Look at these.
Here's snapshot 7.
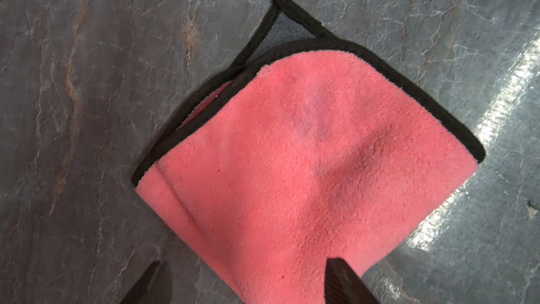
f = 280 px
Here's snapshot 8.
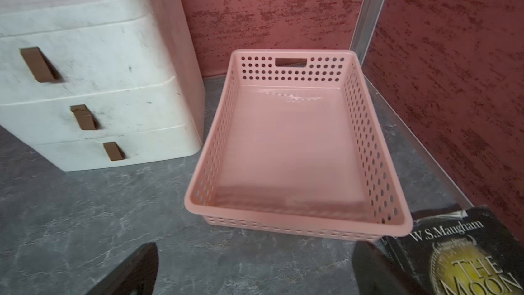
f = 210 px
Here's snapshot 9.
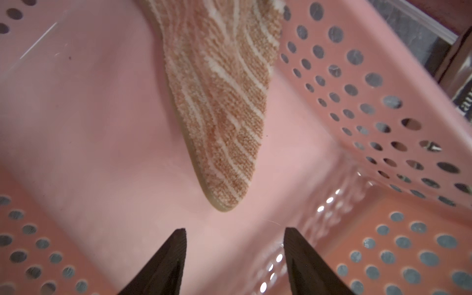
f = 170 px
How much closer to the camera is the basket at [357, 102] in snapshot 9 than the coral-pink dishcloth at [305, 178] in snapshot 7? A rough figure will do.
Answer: 8 cm
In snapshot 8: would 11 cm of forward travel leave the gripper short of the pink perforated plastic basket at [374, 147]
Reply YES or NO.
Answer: YES
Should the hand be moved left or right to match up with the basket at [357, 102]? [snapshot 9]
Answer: right
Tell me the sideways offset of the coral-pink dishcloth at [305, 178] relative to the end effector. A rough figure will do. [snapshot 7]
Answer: 4 cm to the right
